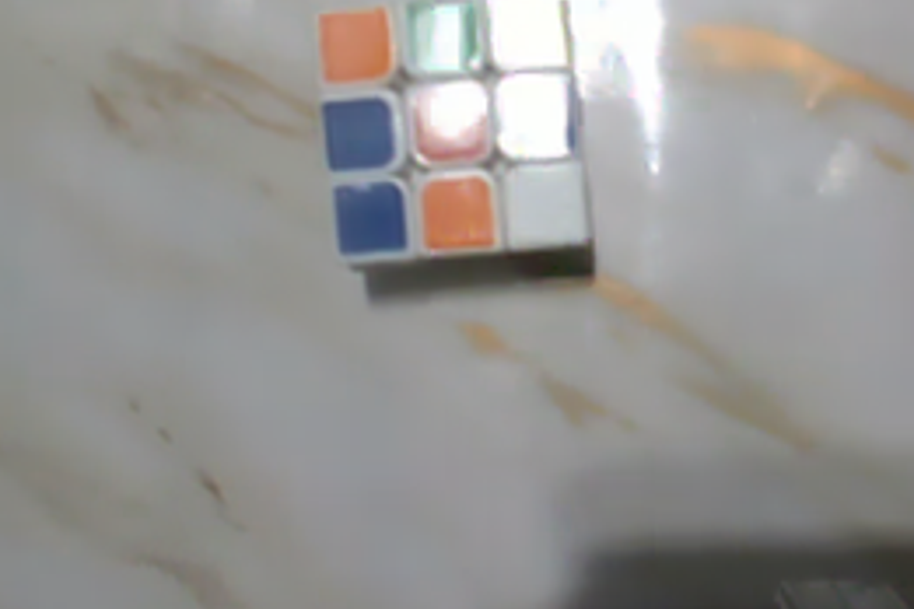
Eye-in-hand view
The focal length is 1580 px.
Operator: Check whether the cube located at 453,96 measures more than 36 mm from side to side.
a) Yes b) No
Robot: a
